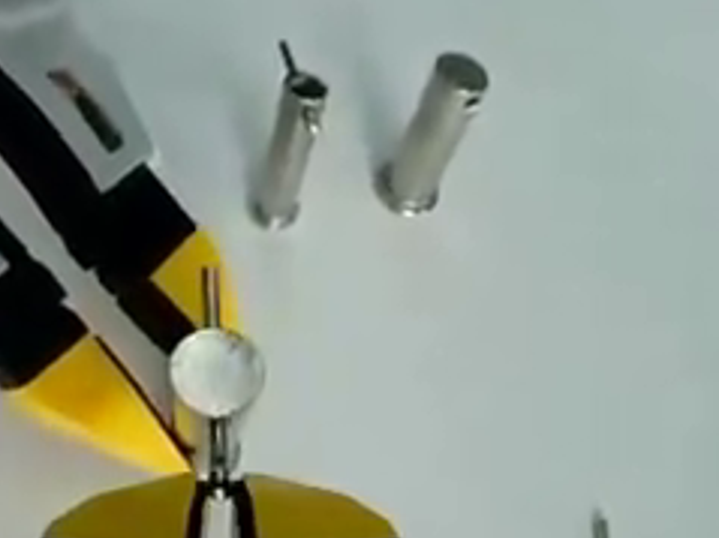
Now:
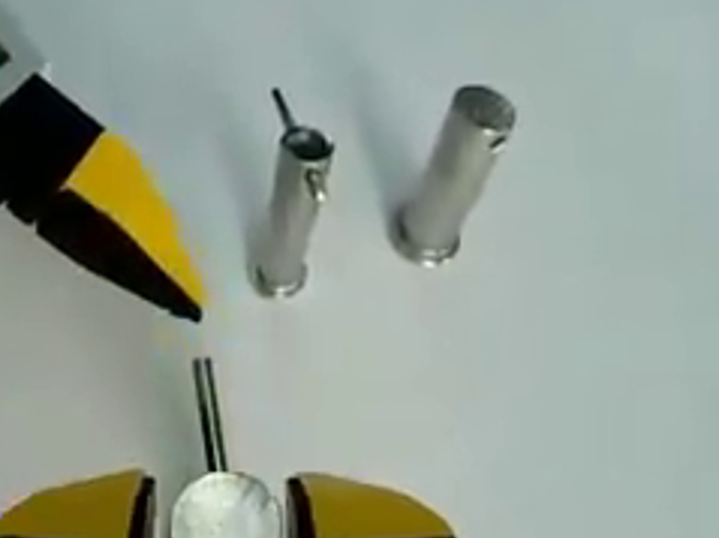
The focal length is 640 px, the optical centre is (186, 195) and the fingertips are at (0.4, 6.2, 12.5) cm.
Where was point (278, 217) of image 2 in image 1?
[276, 152]
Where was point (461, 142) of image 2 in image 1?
[440, 103]
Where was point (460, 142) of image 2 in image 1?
[439, 104]
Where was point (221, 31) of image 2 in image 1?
out of view
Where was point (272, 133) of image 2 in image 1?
[276, 78]
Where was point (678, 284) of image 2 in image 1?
[634, 257]
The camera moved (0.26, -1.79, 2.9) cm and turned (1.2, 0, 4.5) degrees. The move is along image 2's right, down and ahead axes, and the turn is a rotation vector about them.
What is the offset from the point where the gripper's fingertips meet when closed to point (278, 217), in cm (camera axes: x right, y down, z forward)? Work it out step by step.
Match in image 1: (276, 152)
Lens distortion: small
Corrected for the turn = (276, 152) rotated by (-1.2, 0, -4.5) degrees = (273, 159)
Shift in y = 159 - 217 = -58 px
Pixels from centre = 159 - 195 = -36 px
Depth = (focal length * move down - pixels from centre * move ahead) / shift = (640 * (-1.79) - (-36) * 2.9) / (-58) = (-1145.6 - (-104.4)) / (-58) = -1041.2 / (-58) = 18.0 cm
Right of the camera = (x - centre x) * depth / focal length = (278 - 186) * 18.0 / 640 = 2.6 cm
Down from the camera = (y - centre y) * depth / focal length = (217 - 195) * 18.0 / 640 = 0.6 cm
Offset = (right, down, depth) - fingertips = (2.6, 0.6, 18.0) - (0.4, 6.2, 12.5) = (2.2, -5.6, 5.5) cm
Between the fingers? no
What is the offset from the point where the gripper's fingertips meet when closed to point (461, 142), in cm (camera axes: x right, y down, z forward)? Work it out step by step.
Match in image 1: (440, 103)
Lens distortion: too large to triangulate
Depth by eye: about 16.9 cm
Right of the camera: about 7.8 cm
Down from the camera: about -1.5 cm
Offset = (right, down, depth) - fingertips = (7.8, -1.5, 16.9) - (0.4, 6.2, 12.5) = (7.4, -7.7, 4.4) cm
Between the fingers? no
